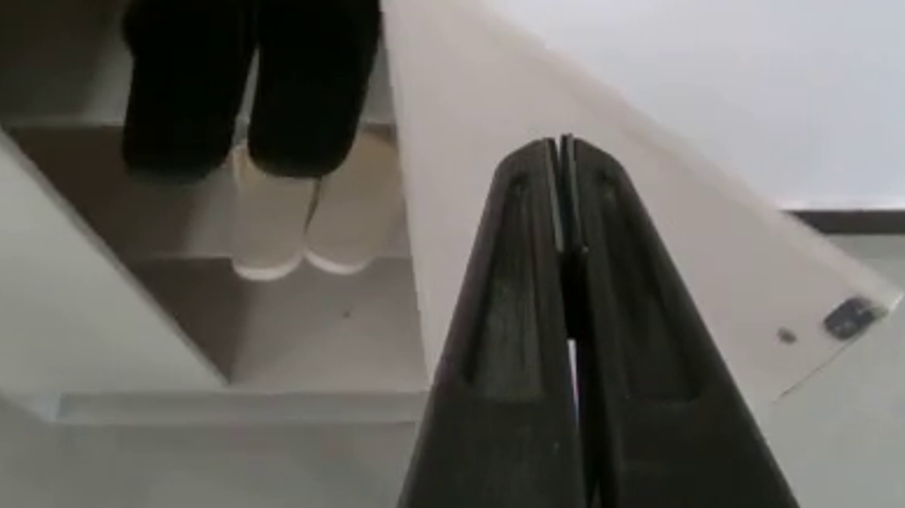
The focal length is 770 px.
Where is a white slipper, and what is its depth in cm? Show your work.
Pixel: (271, 199)
Endpoints: (234, 212), (309, 212)
Apparent size = 309 − 234 = 75 px
True size ≈ 7.5 cm
Depth = focal length × true size ÷ apparent size = 770 × 7.5 ÷ 75 = 77.0 cm
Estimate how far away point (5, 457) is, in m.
1.055
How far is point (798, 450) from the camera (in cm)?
108.1
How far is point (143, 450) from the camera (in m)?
1.065
